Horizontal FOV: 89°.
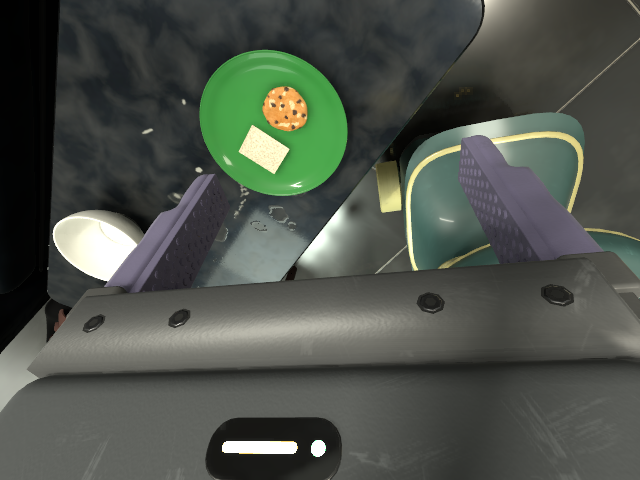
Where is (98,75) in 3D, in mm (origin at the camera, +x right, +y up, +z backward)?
(-291, 216, -427)

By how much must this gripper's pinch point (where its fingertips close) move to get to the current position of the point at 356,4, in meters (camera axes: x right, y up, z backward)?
(0.034, 0.231, -0.209)

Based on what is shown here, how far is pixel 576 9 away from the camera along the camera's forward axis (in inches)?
27.20

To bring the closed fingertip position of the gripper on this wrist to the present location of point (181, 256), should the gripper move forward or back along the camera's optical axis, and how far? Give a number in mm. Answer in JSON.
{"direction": "back", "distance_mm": 30}

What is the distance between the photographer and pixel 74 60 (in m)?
0.417

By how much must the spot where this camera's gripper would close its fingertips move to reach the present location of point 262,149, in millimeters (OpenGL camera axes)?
(-88, 100, -313)

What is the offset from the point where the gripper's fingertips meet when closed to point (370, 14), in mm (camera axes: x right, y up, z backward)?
(50, 223, -214)

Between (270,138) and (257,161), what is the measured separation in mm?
43

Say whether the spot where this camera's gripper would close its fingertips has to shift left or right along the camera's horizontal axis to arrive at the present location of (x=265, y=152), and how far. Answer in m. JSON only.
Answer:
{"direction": "left", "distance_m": 0.085}

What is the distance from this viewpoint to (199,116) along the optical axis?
453 millimetres

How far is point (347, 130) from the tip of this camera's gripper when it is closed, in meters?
0.305

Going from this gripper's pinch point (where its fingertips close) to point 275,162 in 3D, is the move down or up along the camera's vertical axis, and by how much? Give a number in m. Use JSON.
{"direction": "up", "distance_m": 0.084}

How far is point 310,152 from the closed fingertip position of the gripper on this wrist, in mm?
333

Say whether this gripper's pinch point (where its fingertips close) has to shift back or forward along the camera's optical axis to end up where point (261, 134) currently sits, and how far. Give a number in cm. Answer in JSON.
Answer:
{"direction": "forward", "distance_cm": 30.3}

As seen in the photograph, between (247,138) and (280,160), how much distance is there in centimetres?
5.5

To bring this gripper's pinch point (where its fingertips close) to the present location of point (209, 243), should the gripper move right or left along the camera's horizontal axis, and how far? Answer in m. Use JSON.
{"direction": "left", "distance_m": 0.054}

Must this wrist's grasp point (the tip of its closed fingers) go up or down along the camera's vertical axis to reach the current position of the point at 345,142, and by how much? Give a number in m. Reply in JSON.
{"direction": "up", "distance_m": 0.103}

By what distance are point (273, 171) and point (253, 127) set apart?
2.70 inches

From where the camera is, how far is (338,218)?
1091 mm

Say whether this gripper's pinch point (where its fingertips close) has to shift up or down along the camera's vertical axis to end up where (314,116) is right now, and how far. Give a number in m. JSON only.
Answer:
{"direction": "up", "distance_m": 0.136}
